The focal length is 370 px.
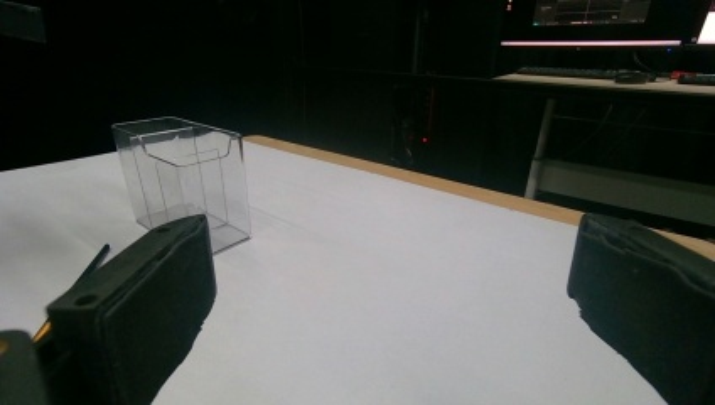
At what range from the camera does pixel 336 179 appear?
517 mm

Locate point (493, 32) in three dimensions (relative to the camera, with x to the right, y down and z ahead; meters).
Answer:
(0.532, -0.661, 1.423)

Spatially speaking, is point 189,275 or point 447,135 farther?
point 447,135

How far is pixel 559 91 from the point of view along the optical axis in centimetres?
107.0

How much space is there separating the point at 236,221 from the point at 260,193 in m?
0.127

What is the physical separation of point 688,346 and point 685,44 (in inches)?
66.68

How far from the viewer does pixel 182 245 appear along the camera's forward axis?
0.228 feet

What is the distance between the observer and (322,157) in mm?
669

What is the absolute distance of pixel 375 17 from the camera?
5.078 ft

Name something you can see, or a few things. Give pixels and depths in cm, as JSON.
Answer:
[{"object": "lit monitor", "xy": [591, 21], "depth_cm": 134.0}]

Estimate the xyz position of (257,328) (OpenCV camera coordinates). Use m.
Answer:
(-0.067, 0.085, 0.246)

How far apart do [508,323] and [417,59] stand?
6.611ft

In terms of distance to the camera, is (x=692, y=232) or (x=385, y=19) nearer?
(x=385, y=19)

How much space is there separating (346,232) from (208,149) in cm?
15.7

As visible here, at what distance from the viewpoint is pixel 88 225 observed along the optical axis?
37.2 cm

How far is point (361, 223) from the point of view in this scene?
39.3cm

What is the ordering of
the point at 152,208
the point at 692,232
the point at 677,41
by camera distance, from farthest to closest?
the point at 692,232 → the point at 677,41 → the point at 152,208

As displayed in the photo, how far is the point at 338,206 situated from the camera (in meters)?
0.432
